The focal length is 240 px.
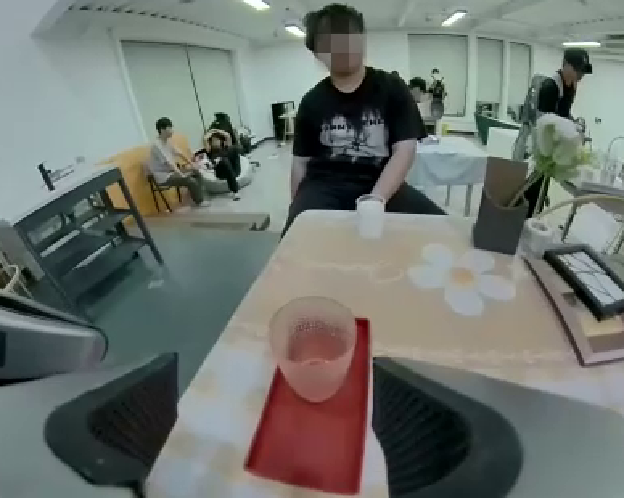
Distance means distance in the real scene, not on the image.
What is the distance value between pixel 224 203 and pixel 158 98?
196.5 cm

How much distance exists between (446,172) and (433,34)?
5.112 m

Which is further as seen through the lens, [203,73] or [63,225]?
[203,73]

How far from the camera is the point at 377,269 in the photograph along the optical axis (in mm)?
419

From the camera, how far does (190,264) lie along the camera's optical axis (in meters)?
1.575

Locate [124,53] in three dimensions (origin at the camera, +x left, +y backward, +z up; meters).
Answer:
(2.341, -2.013, 2.555)

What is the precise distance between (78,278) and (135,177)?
5.207 feet

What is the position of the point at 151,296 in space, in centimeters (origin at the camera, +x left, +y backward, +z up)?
(98.3, -130.2, -31.1)

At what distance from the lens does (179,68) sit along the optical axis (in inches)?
116.19

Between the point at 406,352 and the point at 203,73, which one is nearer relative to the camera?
the point at 406,352

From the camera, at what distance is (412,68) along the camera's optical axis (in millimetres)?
4614

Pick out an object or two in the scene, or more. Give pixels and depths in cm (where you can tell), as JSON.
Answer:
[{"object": "person", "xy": [354, 132], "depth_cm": 86.1}, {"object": "cup", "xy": [314, 349]}]

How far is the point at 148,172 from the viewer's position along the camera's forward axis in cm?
242.2

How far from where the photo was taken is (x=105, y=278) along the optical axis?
56.63 inches

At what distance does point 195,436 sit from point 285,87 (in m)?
6.133

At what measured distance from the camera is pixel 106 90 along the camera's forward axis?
192.9cm

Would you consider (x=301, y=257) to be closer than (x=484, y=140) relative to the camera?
Yes

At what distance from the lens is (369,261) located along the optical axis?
1.435 ft
